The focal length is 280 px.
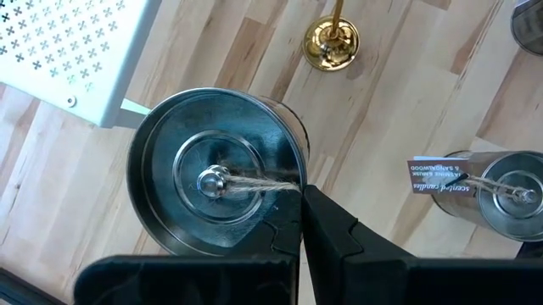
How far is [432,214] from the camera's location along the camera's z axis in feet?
1.05

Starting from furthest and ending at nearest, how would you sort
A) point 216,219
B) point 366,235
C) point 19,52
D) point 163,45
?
1. point 163,45
2. point 19,52
3. point 216,219
4. point 366,235

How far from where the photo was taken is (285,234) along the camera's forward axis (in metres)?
0.07

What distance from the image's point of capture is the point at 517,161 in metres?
0.23

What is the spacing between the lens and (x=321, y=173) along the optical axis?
13.18 inches

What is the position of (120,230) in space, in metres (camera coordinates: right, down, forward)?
(-0.206, 0.102, 0.366)

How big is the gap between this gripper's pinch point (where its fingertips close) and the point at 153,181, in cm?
6.4

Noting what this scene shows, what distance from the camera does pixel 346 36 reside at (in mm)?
323

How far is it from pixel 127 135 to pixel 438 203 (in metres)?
0.40

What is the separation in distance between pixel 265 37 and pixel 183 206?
0.28m

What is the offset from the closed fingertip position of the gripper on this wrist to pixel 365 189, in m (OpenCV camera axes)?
(0.100, 0.022, 0.219)

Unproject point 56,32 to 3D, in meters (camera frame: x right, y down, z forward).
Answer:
(-0.164, -0.092, 0.205)

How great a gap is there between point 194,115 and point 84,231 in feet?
1.20

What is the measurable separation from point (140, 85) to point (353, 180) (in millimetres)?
301

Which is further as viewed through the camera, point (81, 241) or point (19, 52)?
point (81, 241)

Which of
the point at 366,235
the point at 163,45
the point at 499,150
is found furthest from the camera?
the point at 163,45

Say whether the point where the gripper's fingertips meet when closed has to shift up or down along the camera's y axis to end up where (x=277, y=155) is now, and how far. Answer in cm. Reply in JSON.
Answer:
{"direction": "up", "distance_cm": 1.9}

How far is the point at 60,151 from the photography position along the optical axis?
37.7 cm

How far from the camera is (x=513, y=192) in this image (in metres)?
0.23

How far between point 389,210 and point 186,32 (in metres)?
0.34

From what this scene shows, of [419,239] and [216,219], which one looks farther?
[419,239]

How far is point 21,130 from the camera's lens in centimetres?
38.4

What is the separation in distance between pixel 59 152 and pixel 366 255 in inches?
17.71

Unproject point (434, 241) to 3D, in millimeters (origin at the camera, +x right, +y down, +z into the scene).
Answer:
(189, 102, 319)

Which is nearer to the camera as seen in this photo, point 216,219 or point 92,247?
point 216,219

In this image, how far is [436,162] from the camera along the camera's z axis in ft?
0.81

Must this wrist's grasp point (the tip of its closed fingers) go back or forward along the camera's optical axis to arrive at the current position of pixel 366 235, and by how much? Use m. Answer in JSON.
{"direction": "back", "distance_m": 0.043}
